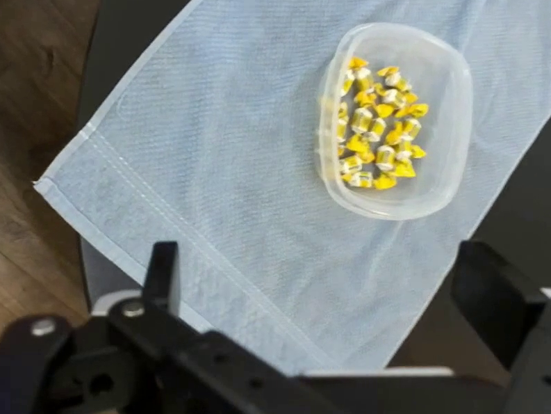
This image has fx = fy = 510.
[request] Could you figure out which of the spot at pixel (100, 174) and the spot at pixel (543, 306) is farther away?
[reply] The spot at pixel (100, 174).
[request] Could you estimate how far the spot at pixel (329, 264) is from the camera in cm?
[reply] 51.1 cm.
[request] For this image, determine the depth of the spot at pixel (513, 78). (in cm)
[reply] 63.6 cm.
[request] Give me the range from the camera to the spot at pixel (194, 264). (in cm)
[reply] 42.9 cm.
[request] Compute the depth of the spot at pixel (353, 34) in camera coordinates. (in cm)
[reply] 50.4 cm.
[request] Depth reading at the spot at pixel (228, 120) in cm?
[reply] 44.1 cm.
[request] Estimate the real-world distance between the spot at pixel (353, 34) and the spot at pixel (513, 78). (in cm)
[reply] 24.4 cm.
